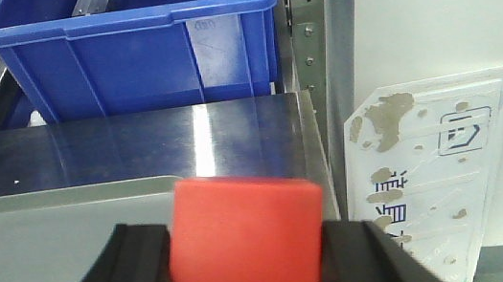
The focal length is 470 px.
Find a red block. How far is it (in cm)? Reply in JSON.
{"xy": [244, 264], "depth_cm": 11.1}
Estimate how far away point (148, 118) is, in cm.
59.2
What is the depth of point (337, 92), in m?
0.929
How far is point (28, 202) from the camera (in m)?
0.480
